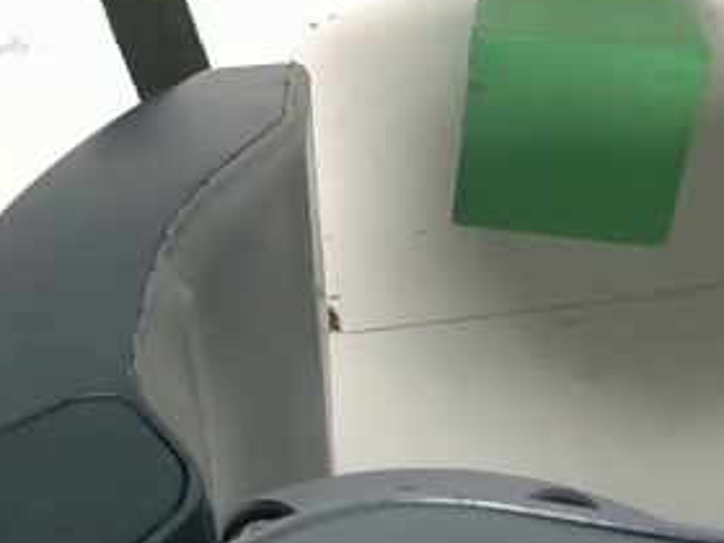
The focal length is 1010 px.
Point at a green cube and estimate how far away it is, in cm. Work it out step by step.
Pixel: (588, 65)
Endpoints: (470, 94), (696, 119)
Apparent size = sqrt((696 - 470)^2 + (119 - 94)^2) = 227 px
True size ≈ 3.9 cm
Distance = focal length * true size / apparent size = 1010 * 3.9 / 227 = 17.4 cm
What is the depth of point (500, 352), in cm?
25.2
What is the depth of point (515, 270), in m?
0.241
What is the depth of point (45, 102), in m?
0.245
